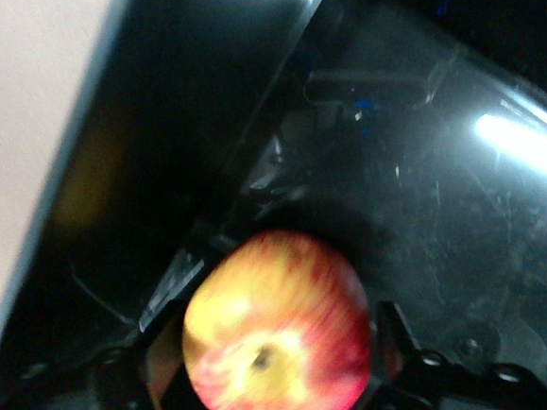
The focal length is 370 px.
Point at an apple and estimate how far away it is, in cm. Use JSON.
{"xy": [276, 330], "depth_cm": 11.7}
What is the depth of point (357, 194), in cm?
16.8
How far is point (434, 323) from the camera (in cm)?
17.8
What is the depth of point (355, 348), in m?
0.123
